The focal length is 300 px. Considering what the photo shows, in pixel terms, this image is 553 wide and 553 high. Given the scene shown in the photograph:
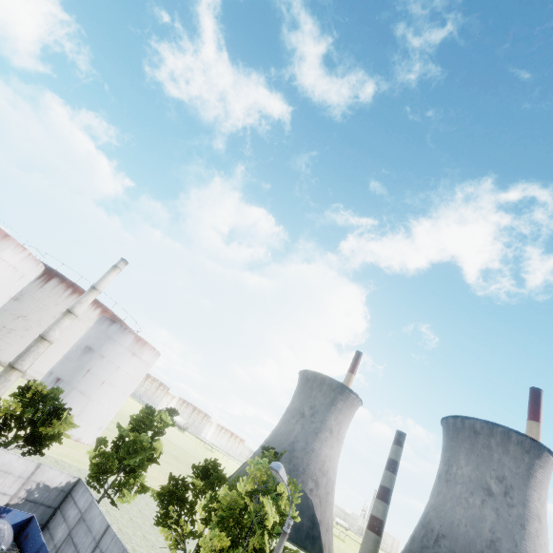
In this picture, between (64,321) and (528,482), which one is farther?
(528,482)

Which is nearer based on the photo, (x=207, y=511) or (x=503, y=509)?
(x=207, y=511)

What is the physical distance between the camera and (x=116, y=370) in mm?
50275

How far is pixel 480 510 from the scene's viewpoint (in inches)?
2489

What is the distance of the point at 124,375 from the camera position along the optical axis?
51133 mm

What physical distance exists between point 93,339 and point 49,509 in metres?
35.9

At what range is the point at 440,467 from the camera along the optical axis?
76.7 metres

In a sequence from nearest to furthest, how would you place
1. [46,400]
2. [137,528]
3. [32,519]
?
[32,519] < [46,400] < [137,528]

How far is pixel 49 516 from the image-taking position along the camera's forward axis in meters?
19.3

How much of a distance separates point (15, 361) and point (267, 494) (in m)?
43.7

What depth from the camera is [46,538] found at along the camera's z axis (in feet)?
60.9

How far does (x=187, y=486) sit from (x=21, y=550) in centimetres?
862

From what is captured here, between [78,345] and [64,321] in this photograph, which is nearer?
[64,321]

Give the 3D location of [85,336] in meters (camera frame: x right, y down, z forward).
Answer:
(-32.79, 10.42, 52.28)

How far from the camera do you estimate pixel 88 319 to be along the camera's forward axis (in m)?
79.6

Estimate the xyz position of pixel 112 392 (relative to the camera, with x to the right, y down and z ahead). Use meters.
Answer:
(-26.84, 19.16, 49.87)

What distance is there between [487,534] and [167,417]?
74.2 m

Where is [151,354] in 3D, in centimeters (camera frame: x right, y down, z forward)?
(-2256, 1426, 5504)

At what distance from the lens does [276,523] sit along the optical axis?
14.6 metres

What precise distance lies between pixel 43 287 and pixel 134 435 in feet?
232

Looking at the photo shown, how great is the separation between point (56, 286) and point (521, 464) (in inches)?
4595

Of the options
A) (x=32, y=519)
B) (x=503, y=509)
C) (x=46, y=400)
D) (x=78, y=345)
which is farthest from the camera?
(x=503, y=509)

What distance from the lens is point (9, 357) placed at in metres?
69.1
